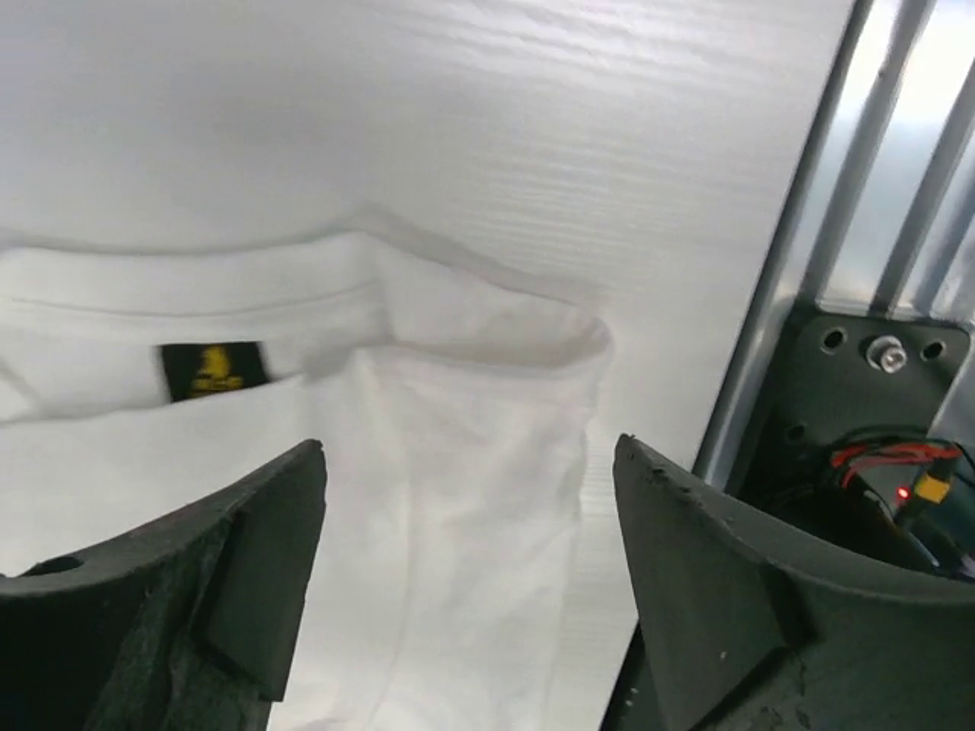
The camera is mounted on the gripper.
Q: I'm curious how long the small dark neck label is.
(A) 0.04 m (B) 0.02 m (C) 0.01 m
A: (A) 0.04 m
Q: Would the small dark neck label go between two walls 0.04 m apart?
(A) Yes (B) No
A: (A) Yes
